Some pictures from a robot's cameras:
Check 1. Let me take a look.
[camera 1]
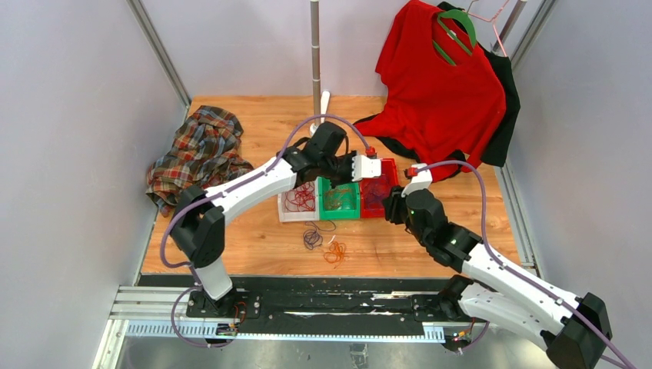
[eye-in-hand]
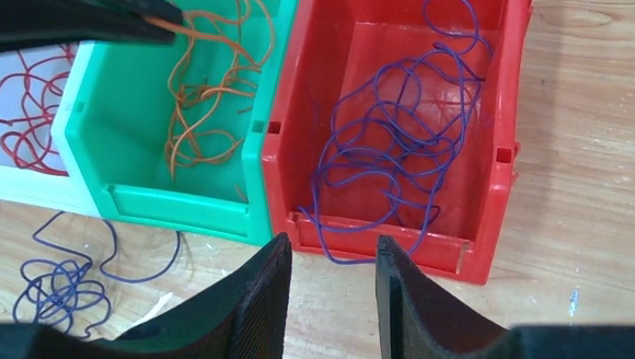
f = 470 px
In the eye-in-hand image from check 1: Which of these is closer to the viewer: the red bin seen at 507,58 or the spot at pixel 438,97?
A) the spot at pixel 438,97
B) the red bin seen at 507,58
B) the red bin seen at 507,58
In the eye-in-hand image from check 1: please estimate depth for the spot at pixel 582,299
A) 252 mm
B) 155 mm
A) 252 mm
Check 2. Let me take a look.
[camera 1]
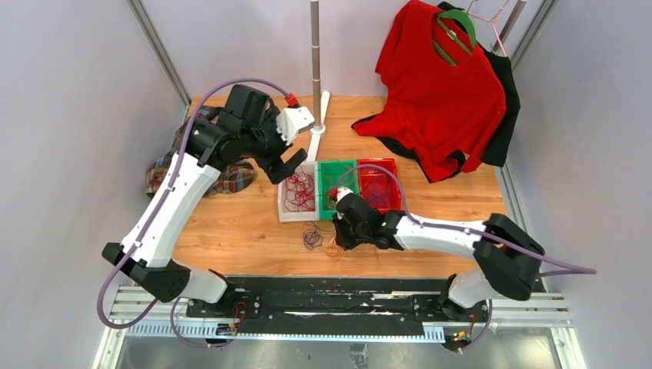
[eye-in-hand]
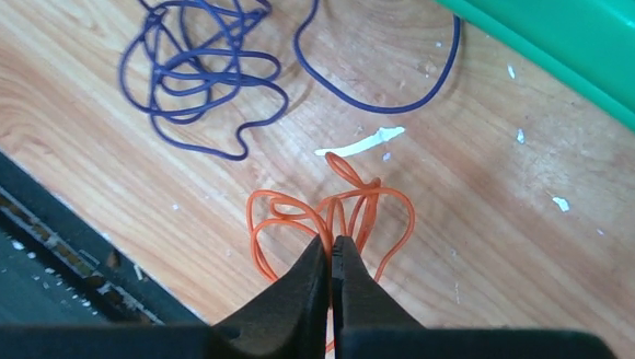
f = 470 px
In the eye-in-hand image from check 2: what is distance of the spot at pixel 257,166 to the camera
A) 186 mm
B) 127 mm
A) 186 mm
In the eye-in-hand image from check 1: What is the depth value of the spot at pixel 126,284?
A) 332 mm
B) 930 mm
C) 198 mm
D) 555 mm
A) 332 mm
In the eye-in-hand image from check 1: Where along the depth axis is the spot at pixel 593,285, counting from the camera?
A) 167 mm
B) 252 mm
B) 252 mm
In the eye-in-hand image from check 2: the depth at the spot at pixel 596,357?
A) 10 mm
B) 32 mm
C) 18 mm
B) 32 mm
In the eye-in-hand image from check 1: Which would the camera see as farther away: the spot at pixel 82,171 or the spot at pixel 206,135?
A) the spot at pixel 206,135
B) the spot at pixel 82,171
A) the spot at pixel 206,135
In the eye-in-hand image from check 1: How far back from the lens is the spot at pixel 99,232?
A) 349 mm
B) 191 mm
A) 349 mm
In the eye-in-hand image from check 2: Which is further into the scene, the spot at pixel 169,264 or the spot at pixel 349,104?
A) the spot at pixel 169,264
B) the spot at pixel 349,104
A) the spot at pixel 169,264
